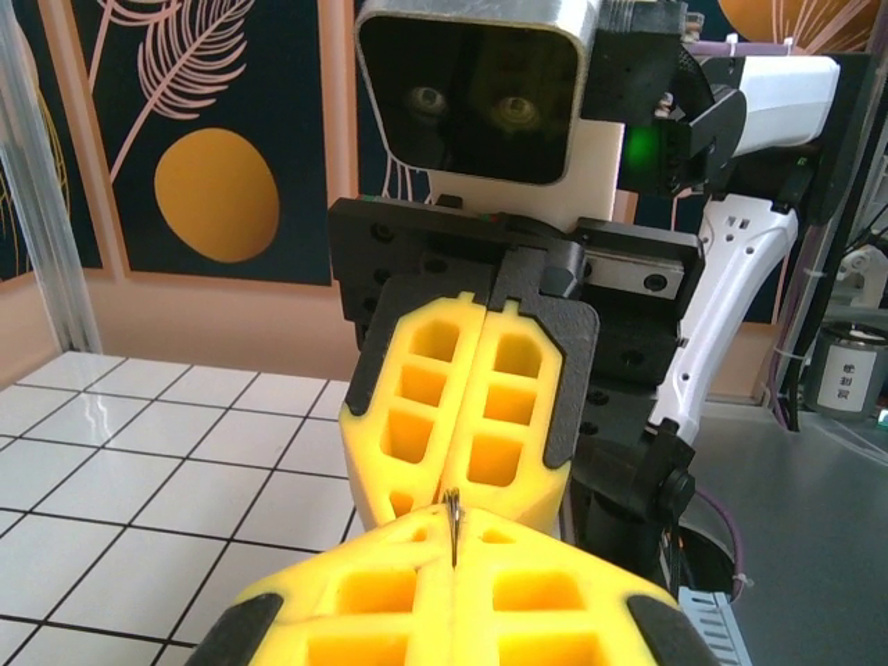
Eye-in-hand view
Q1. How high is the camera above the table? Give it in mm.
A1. 387

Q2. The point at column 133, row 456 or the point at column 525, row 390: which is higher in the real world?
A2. point at column 525, row 390

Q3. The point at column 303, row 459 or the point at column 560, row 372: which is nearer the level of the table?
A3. point at column 303, row 459

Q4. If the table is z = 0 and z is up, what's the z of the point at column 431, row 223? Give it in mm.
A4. 350

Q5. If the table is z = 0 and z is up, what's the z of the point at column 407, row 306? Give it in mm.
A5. 335

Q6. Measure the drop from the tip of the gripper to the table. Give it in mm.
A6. 315

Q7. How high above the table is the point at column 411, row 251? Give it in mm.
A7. 342

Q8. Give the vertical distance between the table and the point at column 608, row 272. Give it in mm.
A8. 338

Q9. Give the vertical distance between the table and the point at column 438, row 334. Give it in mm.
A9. 330

